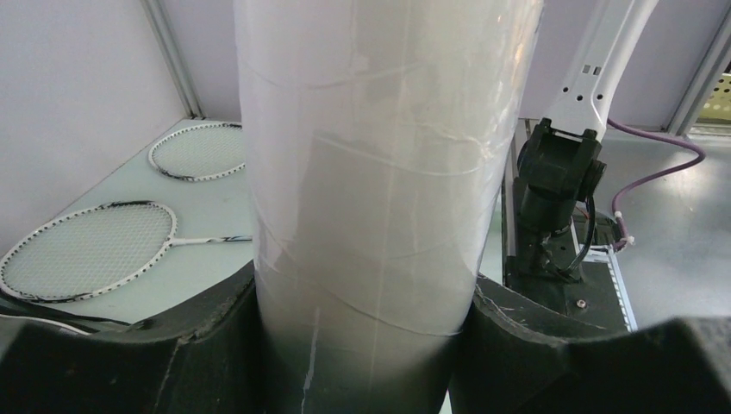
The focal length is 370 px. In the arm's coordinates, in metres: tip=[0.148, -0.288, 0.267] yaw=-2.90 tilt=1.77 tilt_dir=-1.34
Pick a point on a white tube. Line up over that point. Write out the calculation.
White tube: at (382, 82)
Spot straight below the gripper: below the image
Offset right in the image ≈ 0.011 m
Offset up in the image ≈ -0.049 m, after correcting for the viewing angle (in raw pixels, the point is above the landing spot)
Image right, in the arm's axes = (cos(yaw), sin(yaw)) = (cos(-2.90), sin(-2.90)) = (-0.971, -0.239)
Image up, in the arm's axes = (-sin(yaw), cos(yaw)) = (0.239, -0.971)
Move = offset right × image right + offset up × image up = 0.011 × (-0.971, -0.239) + (-0.049) × (0.239, -0.971) = (-0.022, 0.045) m
New position = tip + move = (0.148, -0.288) + (-0.022, 0.045) = (0.126, -0.243) m
Distance to move = √((-0.022)² + 0.045²) = 0.050 m
Lined up before the move (within 0.02 m)? 0.050 ≥ 0.02, so no
